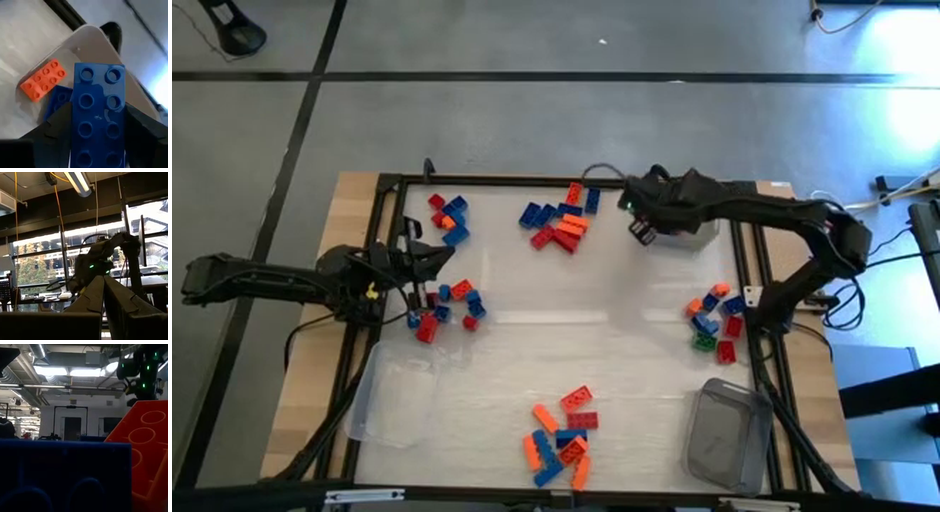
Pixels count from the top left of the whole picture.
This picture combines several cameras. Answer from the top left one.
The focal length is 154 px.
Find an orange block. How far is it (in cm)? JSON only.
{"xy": [42, 80], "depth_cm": 20.6}
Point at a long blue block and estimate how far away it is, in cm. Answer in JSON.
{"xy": [97, 110], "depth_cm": 9.0}
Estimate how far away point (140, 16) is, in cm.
170.4
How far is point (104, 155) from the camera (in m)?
0.087
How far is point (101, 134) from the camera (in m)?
0.089
